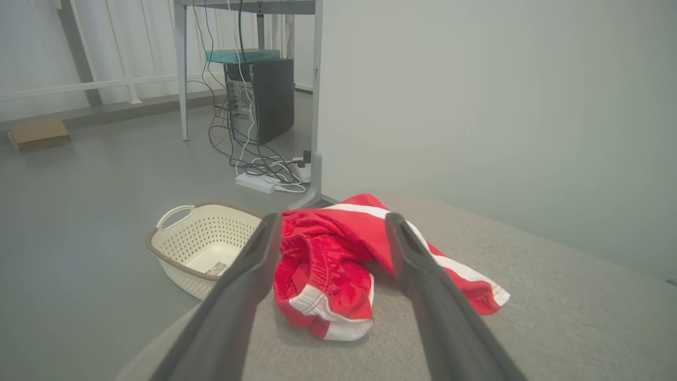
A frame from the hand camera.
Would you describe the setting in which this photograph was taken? It is an indoor space with a smooth grey floor, a pale partition and a grey surface in the foreground.
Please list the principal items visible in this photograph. The photograph shows a red and white garment, a cream basket with a brown rim, a black computer case, tangled cables, a cardboard box and two dark gripper fingers.
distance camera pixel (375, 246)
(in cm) 24.1 centimetres
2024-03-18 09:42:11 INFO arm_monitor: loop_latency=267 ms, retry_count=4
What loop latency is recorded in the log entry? 267 ms
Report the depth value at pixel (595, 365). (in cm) 19.7 centimetres
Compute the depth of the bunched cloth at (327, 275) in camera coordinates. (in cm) 20.2 centimetres
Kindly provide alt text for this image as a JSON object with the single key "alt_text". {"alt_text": "Two dark gripper fingers extend towards a crumpled red and white garment on a grey surface, with a basket and a computer on the floor beyond."}
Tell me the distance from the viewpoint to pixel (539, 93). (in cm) 50.5 centimetres
